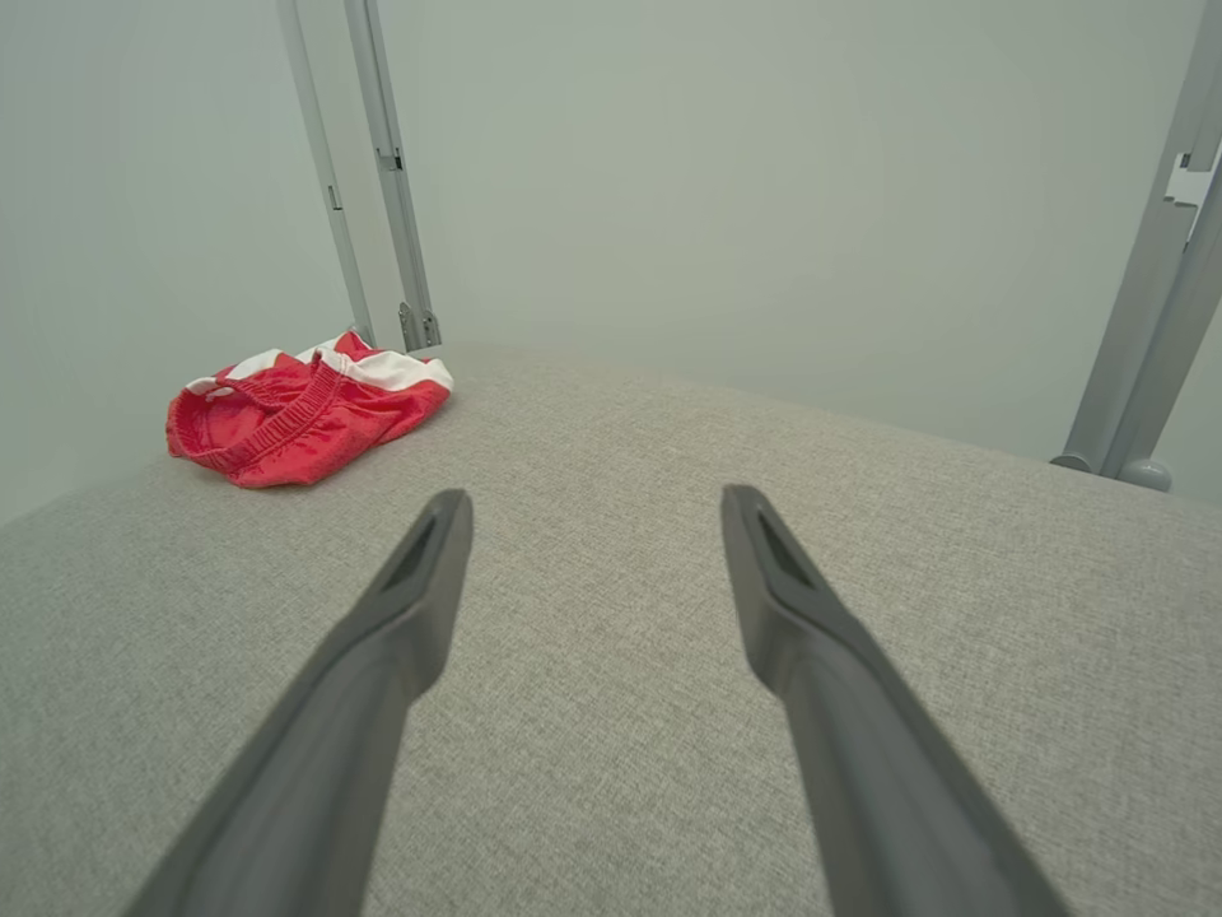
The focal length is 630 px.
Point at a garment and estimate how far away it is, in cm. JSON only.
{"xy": [271, 422], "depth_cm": 38.8}
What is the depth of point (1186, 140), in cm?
45.6
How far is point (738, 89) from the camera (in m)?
0.655
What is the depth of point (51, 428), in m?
0.791
